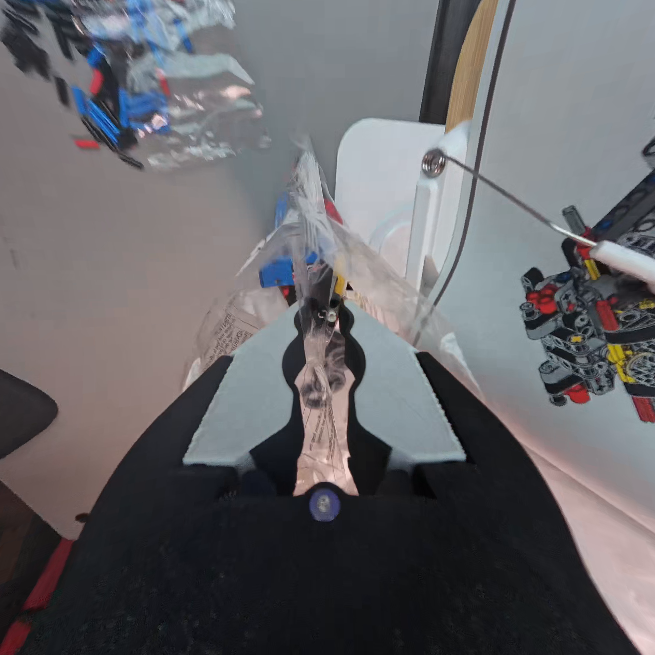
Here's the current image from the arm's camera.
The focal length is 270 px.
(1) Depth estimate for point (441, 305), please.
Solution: 0.145 meters
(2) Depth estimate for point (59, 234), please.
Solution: 0.259 meters
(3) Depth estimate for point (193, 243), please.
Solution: 0.280 meters
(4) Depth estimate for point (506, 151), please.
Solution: 0.110 meters
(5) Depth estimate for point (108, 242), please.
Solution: 0.269 meters
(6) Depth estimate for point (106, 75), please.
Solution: 0.206 meters
